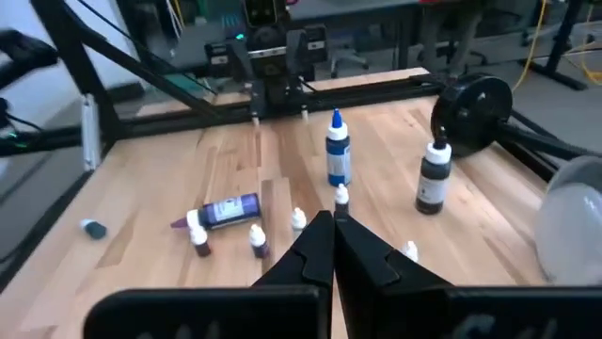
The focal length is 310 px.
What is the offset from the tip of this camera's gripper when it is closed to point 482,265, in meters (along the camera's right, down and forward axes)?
(0.184, 0.086, 0.230)

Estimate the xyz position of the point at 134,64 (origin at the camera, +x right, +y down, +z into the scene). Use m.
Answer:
(-0.334, -0.207, 0.588)

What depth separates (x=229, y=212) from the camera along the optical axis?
16.05 inches

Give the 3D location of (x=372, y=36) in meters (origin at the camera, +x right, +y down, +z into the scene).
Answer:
(0.673, -1.412, 3.193)

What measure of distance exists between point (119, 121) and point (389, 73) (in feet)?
2.215

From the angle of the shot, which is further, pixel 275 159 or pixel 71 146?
pixel 71 146

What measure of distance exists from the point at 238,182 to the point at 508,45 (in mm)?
4067

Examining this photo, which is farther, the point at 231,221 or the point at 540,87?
the point at 540,87

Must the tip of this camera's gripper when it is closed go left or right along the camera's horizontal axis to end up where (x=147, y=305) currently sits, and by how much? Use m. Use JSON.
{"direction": "left", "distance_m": 0.029}

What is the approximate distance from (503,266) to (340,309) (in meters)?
0.188

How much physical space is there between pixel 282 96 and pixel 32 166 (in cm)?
53.3

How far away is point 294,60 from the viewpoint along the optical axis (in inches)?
17.03

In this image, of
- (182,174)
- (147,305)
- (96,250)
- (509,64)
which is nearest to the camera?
(147,305)

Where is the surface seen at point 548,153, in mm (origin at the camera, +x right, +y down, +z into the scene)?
(318, -24, 401)

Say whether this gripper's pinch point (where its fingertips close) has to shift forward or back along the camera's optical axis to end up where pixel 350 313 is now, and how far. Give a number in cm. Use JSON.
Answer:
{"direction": "back", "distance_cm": 2.8}

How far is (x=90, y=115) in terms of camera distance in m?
0.601

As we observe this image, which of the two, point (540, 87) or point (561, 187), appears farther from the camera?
point (540, 87)

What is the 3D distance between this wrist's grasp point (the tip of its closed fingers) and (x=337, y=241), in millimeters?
22

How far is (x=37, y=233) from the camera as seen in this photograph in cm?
45.0

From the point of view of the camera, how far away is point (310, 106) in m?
0.689

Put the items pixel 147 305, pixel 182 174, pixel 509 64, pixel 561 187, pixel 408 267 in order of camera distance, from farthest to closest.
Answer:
1. pixel 509 64
2. pixel 182 174
3. pixel 561 187
4. pixel 408 267
5. pixel 147 305

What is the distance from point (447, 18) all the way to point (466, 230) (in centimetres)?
280.6

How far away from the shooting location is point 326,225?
91 mm

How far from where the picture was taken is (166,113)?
2.351 feet

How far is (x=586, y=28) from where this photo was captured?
3250mm

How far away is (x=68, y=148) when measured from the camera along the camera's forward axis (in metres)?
0.671

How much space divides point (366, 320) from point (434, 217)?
0.370 m
